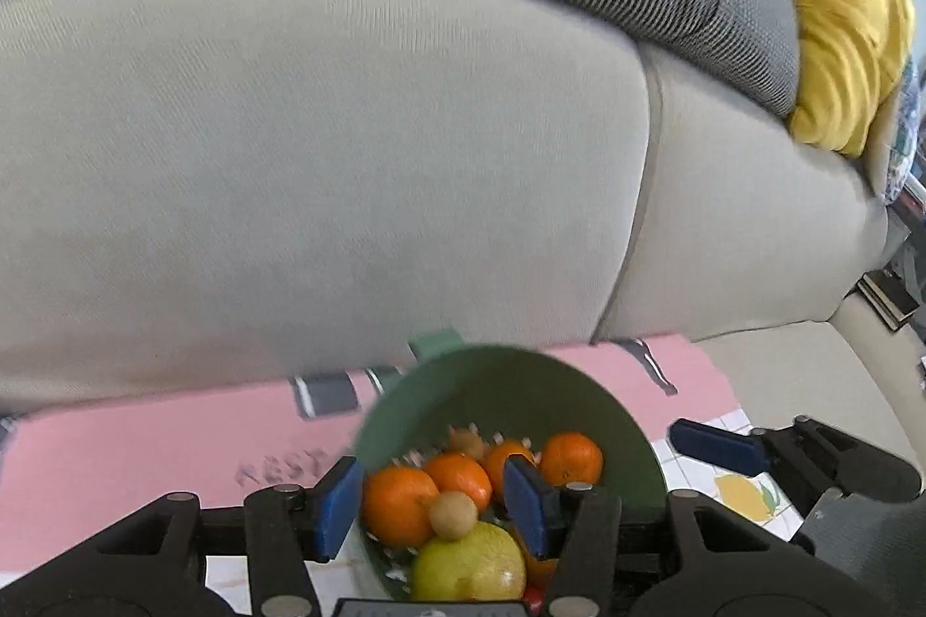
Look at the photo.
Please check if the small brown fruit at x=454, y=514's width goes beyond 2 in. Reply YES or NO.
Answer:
NO.
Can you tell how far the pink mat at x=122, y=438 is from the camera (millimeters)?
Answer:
265 mm.
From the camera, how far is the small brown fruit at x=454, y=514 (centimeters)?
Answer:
23.4 cm.
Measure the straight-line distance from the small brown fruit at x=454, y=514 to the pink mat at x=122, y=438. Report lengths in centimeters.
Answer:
21.7 cm.
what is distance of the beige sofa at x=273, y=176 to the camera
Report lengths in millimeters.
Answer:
261 mm.
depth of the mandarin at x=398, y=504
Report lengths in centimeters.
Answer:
24.9 cm.
